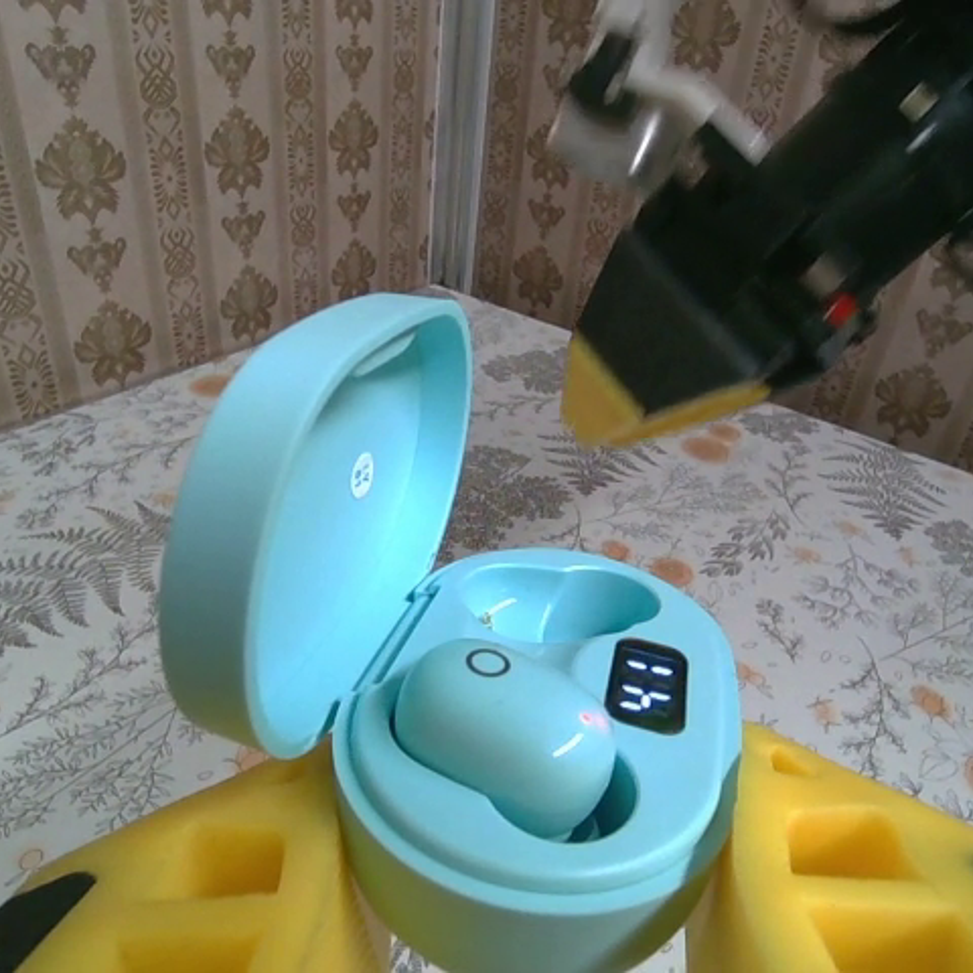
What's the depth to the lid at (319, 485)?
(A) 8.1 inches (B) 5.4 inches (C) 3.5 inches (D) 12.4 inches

C

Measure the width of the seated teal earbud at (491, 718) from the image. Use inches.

0.5 inches

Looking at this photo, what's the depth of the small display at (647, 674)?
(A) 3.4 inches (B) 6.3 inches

A

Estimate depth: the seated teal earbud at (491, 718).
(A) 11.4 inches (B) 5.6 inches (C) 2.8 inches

C

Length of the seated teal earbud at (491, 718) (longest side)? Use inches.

0.8 inches

